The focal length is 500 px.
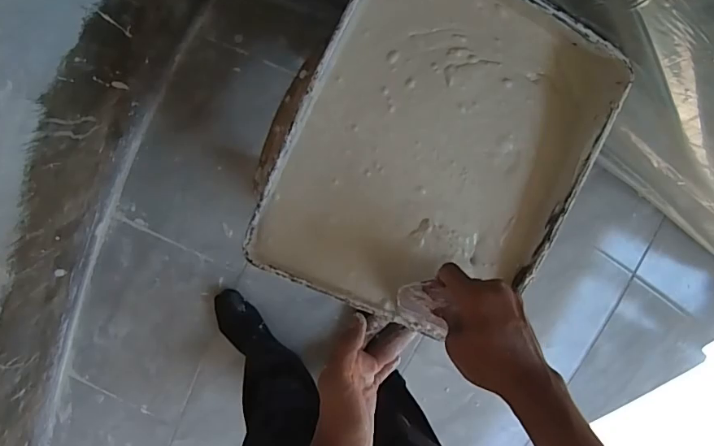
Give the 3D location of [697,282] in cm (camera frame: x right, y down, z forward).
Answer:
(89.9, 11.9, 109.0)

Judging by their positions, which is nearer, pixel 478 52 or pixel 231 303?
pixel 478 52

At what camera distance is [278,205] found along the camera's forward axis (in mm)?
484

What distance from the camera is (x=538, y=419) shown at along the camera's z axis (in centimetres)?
35.2

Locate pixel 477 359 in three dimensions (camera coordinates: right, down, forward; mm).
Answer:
(99, 110, 388)

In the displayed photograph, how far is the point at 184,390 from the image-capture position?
102.4 cm

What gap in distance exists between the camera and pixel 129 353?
100.5 centimetres

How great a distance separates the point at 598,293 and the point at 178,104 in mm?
1026

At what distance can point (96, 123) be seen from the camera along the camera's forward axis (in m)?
0.691

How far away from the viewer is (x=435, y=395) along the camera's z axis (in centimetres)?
108.0

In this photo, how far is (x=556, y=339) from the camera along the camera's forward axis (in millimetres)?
1148

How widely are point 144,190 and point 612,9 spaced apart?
88.1 cm

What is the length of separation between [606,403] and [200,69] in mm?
1246

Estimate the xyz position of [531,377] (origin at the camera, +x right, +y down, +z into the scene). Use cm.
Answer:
(13.9, 11.9, 36.4)

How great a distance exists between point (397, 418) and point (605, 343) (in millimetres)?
620

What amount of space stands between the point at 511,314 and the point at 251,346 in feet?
2.220

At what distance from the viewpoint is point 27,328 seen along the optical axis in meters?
0.713

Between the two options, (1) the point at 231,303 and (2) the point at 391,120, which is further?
(1) the point at 231,303

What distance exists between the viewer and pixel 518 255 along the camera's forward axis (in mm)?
508

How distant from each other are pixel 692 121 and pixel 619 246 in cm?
66.6
